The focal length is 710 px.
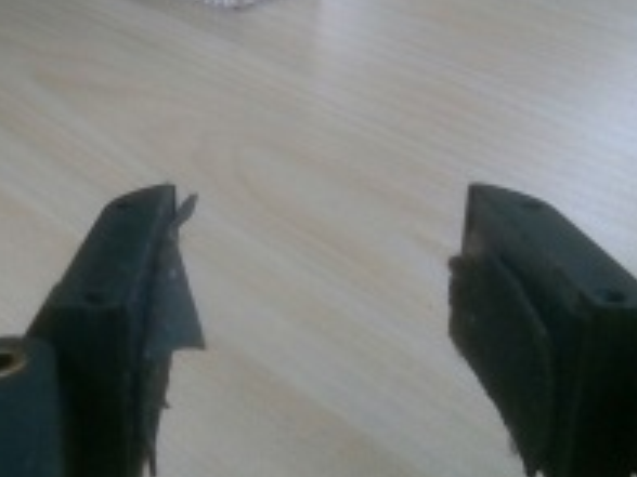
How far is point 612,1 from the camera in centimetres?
40.3

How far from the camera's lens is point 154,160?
0.757 ft

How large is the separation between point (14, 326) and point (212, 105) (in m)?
0.121

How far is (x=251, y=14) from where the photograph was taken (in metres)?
0.329

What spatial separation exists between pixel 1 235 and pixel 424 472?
0.129 metres

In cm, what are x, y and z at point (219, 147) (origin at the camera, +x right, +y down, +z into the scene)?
(-3.5, -3.2, 24.1)

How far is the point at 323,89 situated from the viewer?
28.3 cm

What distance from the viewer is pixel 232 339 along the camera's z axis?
0.179 meters

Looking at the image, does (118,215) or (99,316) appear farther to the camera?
(118,215)

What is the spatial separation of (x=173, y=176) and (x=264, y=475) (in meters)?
0.107

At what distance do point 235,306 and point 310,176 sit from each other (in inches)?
2.54

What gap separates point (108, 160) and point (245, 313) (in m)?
0.079

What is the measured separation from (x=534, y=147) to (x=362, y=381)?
0.136m

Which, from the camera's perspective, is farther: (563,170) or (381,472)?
(563,170)

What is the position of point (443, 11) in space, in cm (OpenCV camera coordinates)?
(6.3, -11.6, 35.9)

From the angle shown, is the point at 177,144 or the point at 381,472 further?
the point at 177,144

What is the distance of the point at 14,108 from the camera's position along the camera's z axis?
0.243 m

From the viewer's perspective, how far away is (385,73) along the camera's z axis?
29.9 centimetres

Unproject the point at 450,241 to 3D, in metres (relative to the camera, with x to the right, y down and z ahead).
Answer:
(0.039, 0.001, 0.220)

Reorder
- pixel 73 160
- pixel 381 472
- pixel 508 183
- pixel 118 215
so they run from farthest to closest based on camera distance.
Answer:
pixel 508 183, pixel 73 160, pixel 381 472, pixel 118 215

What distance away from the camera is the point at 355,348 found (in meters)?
0.182

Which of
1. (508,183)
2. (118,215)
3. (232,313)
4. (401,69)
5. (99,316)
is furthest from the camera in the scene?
(401,69)

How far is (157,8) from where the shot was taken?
1.058ft
